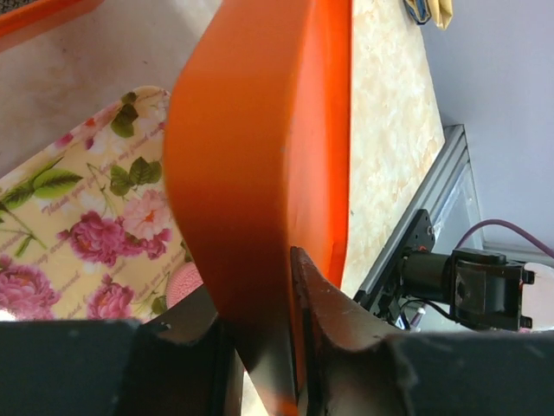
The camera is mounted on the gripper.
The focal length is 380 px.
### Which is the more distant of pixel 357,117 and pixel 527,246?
Of pixel 357,117 and pixel 527,246, the one farther from the camera is pixel 527,246.

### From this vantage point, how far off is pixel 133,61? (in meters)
The z-distance from the camera to pixel 133,61 is 0.232 m.

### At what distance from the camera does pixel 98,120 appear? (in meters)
Relative to the camera, pixel 98,120 sits at a depth of 0.204 m.

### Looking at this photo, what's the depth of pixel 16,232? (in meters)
The camera sees pixel 16,232 at a depth of 0.188 m.

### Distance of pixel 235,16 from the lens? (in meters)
Relative to the camera, pixel 235,16 sits at a depth of 0.071 m.

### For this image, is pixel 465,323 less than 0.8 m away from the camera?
yes

